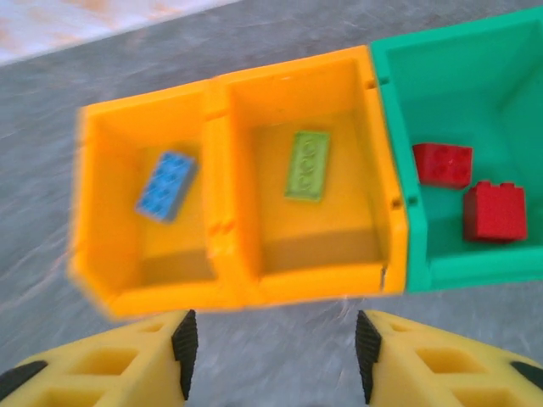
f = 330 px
- Quick one: in the image, is the lime green brick located at column 307, row 164 right of the green bin located at column 441, row 51 or left of it?
= left
- in the frame, does the blue brick located at column 166, row 185 sit left or right of the green bin located at column 441, row 51?
= left
- If someone slid the lime green brick located at column 307, row 164 over to the green bin located at column 441, row 51, would it travel up or down in the frame?
= up
- Considering only the image's vertical axis, to reach the blue brick located at column 166, row 185, which way does the green bin located at column 441, row 51 need to move?
= down
